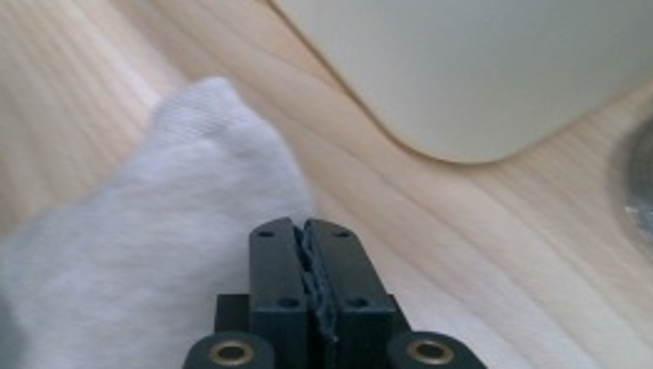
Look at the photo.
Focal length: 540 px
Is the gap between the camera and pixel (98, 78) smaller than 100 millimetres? No.
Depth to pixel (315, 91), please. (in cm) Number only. 15.8
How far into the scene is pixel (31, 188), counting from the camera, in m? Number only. 0.126
